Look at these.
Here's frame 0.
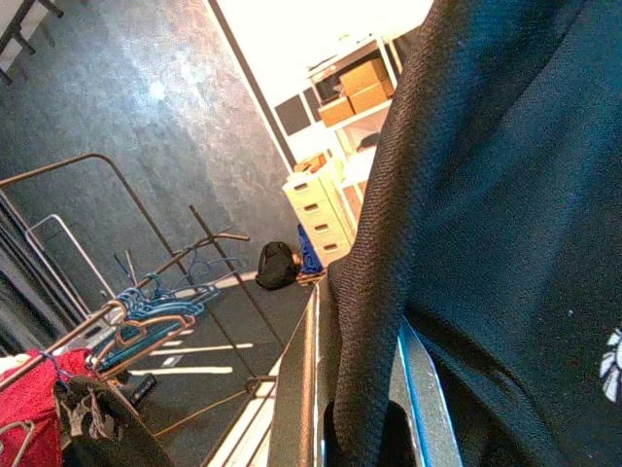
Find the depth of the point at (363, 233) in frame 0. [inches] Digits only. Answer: 2.6
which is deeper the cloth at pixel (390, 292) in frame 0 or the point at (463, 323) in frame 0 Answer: point at (463, 323) in frame 0
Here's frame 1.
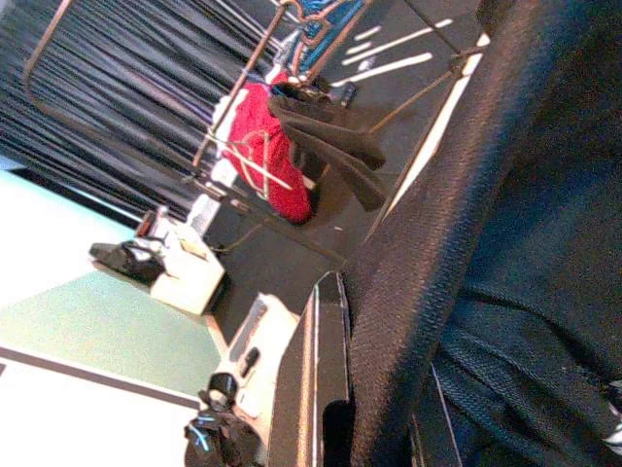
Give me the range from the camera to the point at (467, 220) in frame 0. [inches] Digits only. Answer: 3.7
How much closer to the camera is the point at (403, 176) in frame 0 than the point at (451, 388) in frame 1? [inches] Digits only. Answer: 1.0
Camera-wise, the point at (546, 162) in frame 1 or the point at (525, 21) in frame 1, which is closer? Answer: point at (525, 21) in frame 1
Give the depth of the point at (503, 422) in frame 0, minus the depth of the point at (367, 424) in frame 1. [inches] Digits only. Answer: 1.1
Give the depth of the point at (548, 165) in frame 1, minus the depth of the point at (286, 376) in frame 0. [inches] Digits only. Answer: 1.1
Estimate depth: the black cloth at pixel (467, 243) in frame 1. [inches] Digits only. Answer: 2.5
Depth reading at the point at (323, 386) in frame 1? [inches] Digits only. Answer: 2.5
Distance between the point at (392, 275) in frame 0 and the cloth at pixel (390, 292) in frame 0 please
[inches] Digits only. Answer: 0.1
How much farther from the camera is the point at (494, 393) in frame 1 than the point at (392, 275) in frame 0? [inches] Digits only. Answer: 1.0
